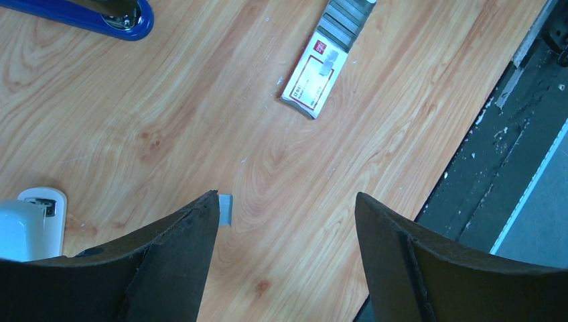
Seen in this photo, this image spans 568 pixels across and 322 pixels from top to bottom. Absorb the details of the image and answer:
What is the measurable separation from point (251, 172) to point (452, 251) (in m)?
0.21

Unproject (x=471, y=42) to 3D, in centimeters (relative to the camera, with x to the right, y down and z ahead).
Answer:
(20.4, -13.5, 32.0)

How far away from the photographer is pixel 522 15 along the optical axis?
33.5cm

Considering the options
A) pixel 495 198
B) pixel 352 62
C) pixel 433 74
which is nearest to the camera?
pixel 352 62

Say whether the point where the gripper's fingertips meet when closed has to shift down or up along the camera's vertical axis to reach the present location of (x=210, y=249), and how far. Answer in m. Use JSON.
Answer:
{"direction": "down", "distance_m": 0.022}

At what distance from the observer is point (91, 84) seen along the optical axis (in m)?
0.22

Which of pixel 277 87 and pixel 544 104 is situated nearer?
pixel 277 87

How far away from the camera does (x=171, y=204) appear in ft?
0.82

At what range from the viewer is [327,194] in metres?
0.29

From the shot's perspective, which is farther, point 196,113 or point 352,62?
point 352,62

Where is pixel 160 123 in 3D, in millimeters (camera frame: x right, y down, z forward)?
(-108, -34, 241)

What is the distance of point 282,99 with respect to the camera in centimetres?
25.9

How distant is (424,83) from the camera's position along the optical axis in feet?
1.01

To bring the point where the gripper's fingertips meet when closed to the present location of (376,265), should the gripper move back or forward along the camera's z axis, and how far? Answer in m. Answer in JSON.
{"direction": "back", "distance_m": 0.038}

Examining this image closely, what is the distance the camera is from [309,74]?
260 mm

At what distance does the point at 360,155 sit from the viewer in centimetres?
29.7

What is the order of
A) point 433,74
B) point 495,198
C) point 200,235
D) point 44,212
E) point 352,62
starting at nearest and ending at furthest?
1. point 200,235
2. point 44,212
3. point 352,62
4. point 433,74
5. point 495,198

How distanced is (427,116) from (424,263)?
27.8 cm

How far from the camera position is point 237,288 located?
0.909ft

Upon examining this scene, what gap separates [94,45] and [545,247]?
0.56 metres

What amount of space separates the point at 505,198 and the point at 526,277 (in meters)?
0.39

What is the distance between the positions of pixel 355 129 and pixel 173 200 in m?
0.18

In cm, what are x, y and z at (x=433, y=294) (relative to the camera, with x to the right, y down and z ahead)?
(3.5, 3.2, 7.0)

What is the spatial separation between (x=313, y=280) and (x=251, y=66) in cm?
21.9

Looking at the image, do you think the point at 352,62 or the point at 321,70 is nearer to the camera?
the point at 321,70

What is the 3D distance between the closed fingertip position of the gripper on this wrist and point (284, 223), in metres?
0.14

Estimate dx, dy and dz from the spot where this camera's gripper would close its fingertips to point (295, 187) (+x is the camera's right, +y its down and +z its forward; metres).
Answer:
(0.008, 0.006, 0.132)
